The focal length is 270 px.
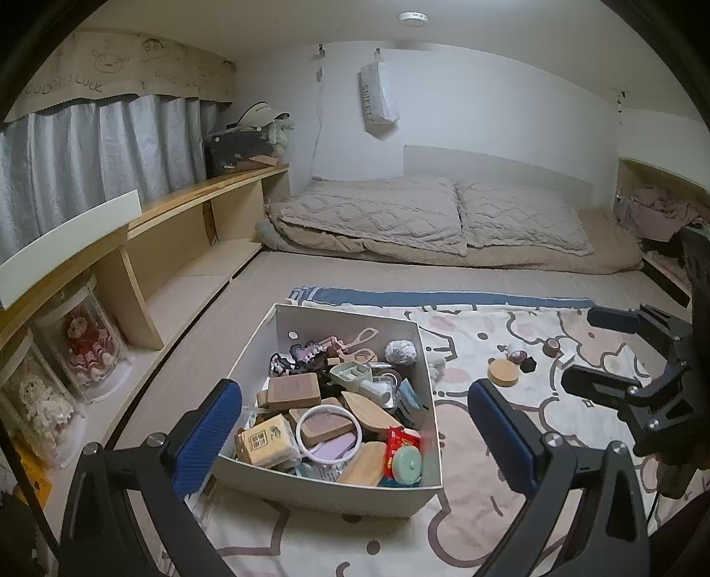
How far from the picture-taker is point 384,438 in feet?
1.06

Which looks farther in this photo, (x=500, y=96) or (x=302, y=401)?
(x=500, y=96)

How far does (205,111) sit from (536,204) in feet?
5.11

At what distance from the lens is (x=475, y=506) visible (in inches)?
10.31

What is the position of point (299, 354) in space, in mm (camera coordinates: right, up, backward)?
(-88, -84, -446)

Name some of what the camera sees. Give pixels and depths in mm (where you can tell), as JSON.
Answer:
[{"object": "brown square case", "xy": [293, 389], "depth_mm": 361}, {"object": "white ring mirror", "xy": [325, 427]}, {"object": "long wooden shelf", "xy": [186, 231], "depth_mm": 862}, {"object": "red packet", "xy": [403, 441], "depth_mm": 299}, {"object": "white box", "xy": [346, 316], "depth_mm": 478}, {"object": "wooden round lid", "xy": [502, 372], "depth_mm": 465}]

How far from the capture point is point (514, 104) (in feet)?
2.93

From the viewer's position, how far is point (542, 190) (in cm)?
100.1

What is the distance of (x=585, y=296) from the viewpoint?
712mm

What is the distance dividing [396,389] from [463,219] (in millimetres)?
828

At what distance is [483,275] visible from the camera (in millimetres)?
880

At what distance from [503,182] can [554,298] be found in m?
0.68

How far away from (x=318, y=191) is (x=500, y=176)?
2.927 ft

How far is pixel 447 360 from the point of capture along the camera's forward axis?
52.7cm

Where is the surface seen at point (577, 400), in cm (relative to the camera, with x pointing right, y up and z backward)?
(45.3, -19.3, -38.1)

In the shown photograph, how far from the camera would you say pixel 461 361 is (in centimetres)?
52.2

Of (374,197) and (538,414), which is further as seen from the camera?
(374,197)

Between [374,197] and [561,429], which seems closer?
[561,429]
